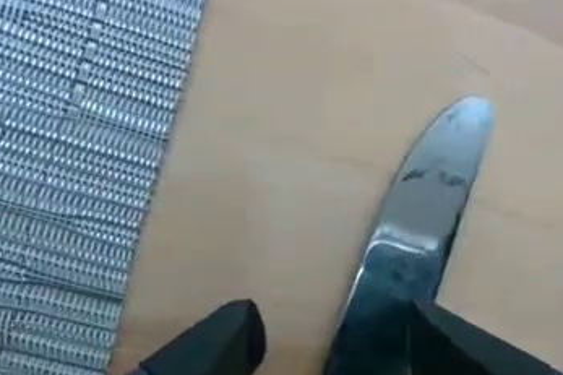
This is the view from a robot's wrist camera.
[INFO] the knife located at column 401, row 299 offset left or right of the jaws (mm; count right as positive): 13
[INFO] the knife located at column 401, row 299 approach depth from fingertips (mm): 6
